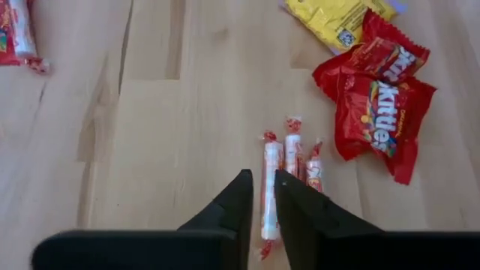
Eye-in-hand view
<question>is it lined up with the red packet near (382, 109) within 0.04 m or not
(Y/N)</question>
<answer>N.</answer>
